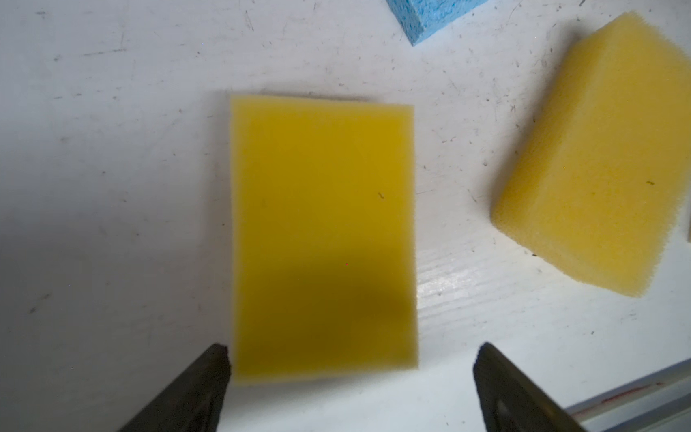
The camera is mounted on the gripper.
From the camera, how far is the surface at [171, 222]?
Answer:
124 mm
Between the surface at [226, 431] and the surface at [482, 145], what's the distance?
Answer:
179 mm
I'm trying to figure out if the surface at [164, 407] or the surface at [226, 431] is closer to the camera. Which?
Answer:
the surface at [164, 407]
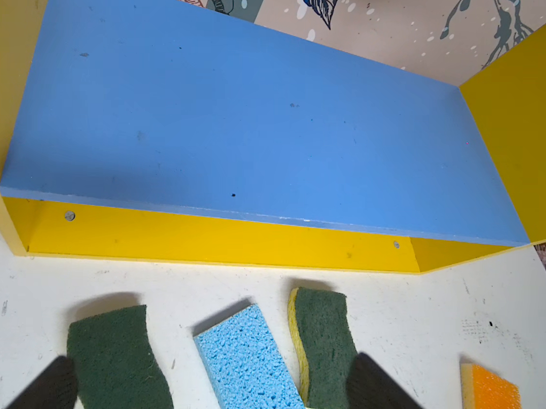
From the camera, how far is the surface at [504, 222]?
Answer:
401 mm
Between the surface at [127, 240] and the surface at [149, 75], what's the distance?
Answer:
159 mm
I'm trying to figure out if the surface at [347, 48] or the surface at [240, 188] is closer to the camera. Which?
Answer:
the surface at [240, 188]
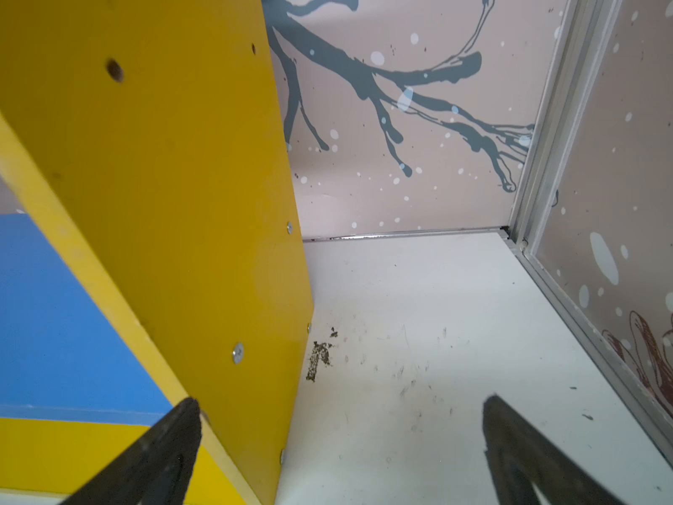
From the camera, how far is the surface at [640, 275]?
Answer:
297 mm
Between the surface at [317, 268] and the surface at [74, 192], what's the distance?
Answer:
370 mm
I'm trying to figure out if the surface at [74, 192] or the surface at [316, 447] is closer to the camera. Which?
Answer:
the surface at [74, 192]
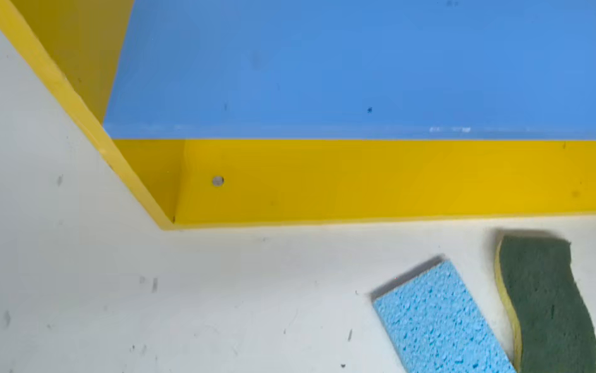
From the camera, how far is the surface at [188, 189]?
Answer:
398 mm
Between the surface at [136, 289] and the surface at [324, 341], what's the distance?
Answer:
151 mm
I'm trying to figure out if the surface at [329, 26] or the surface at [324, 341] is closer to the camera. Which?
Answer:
the surface at [329, 26]
